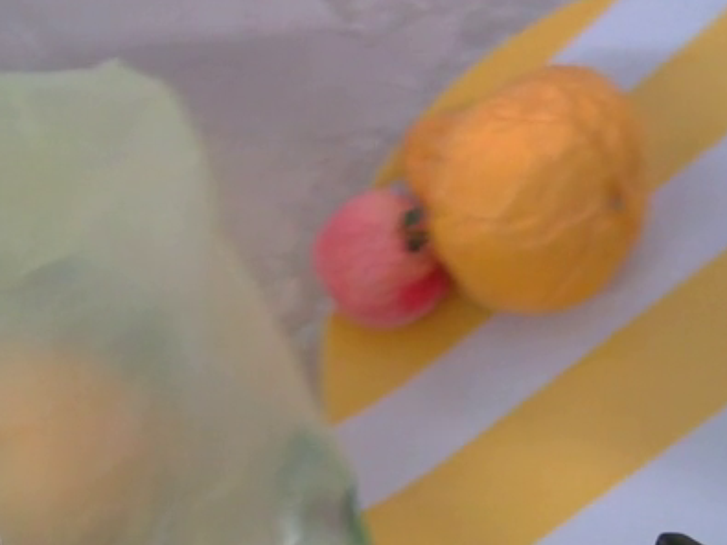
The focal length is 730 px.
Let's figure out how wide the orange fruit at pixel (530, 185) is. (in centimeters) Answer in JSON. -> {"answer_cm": 6.2}
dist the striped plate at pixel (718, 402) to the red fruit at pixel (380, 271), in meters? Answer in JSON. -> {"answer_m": 0.101}
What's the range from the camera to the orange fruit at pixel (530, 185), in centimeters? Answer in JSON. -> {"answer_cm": 18.7}
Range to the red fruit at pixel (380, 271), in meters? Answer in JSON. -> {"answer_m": 0.222}
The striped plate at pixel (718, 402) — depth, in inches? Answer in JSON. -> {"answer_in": 7.8}
